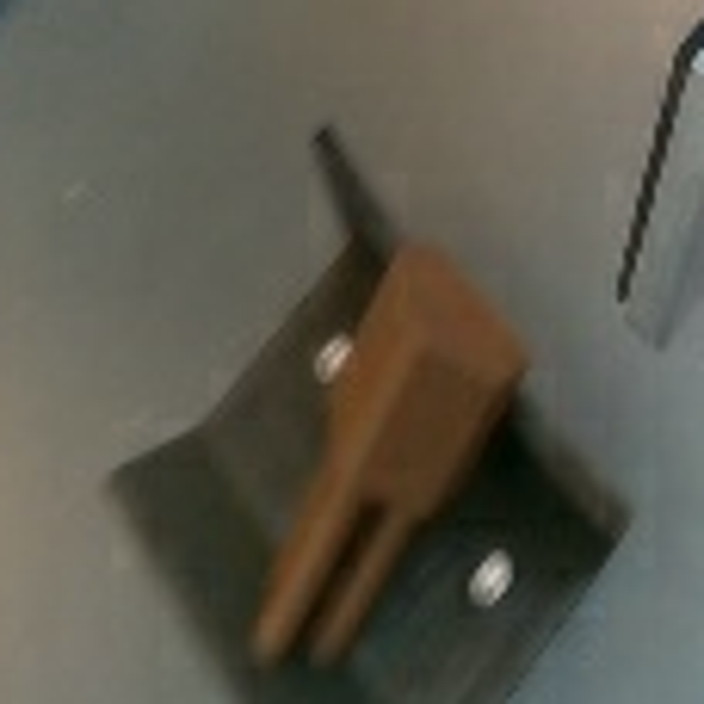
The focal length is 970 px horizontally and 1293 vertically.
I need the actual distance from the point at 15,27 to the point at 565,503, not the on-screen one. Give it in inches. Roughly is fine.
approximately 10 inches
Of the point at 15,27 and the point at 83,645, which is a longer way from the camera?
the point at 15,27
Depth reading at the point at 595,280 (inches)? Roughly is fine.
approximately 13 inches
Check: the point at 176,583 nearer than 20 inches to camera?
yep
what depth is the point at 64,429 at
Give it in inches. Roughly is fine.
approximately 14 inches
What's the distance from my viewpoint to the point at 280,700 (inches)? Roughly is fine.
approximately 12 inches
